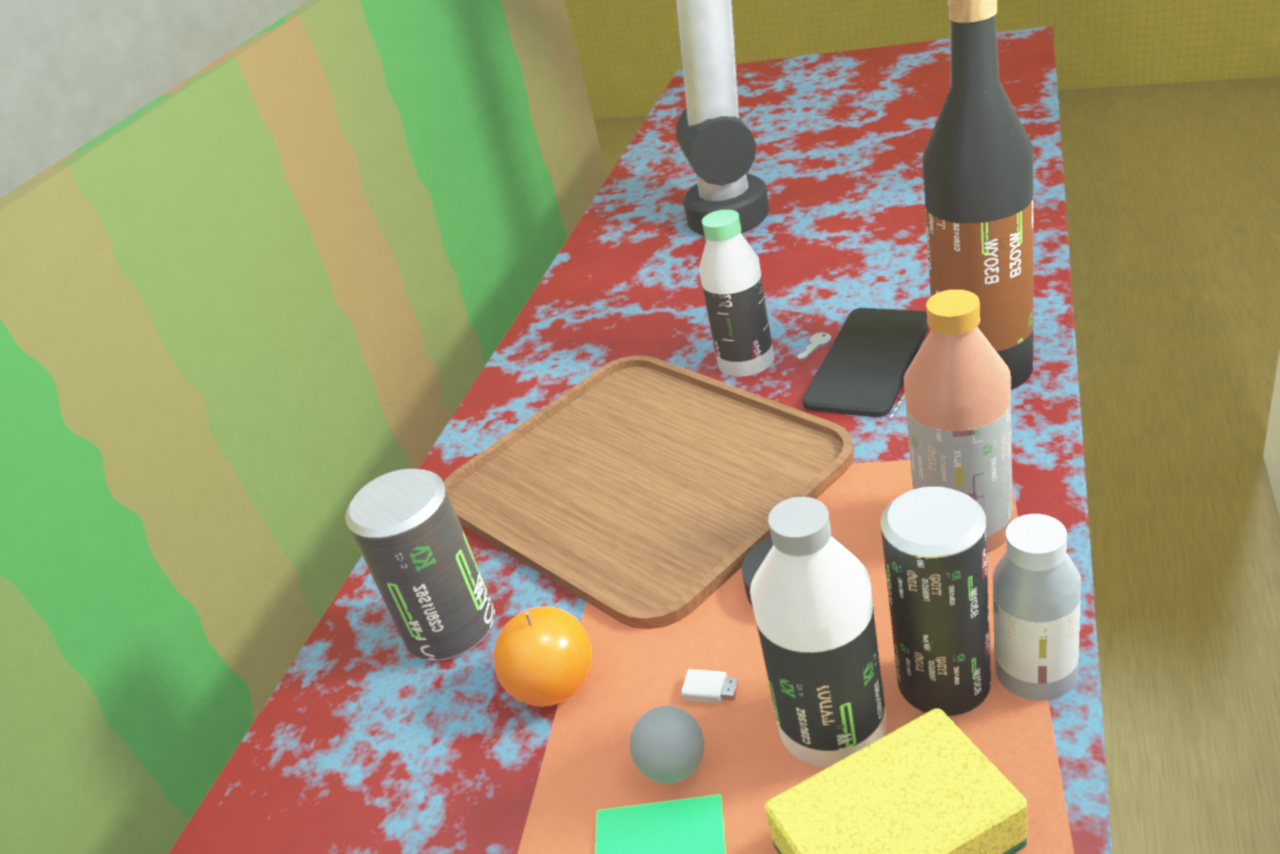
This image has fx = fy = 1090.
Estimate how far the bottle at pixel (818, 637) lies from the sponge at pixel (904, 799) in the physical scene. Use a full sentence. The distance from the sponge at pixel (904, 799) to the bottle at pixel (818, 637) is 9.1 cm.
The can at pixel (421, 563) vs the sponge at pixel (904, 799): is the first one farther from the camera? Write 1 for yes and 0 for no. 1
Judging from the image, how far is the can at pixel (421, 563) from the spot at (936, 103)? Use a full sentence. Measured in 3D, the distance from the can at pixel (421, 563) to the spot at (936, 103) is 95.4 cm.
Depth of the spot at (936, 103) from the viewer? Use a full sentence. The estimated depth of the spot at (936, 103) from the camera is 134.1 cm.
How far is the spot at (1143, 442) away from the spot at (563, 550)? Use a full sentence. A straight line from the spot at (1143, 442) to the spot at (563, 550) would be 142.5 cm long.
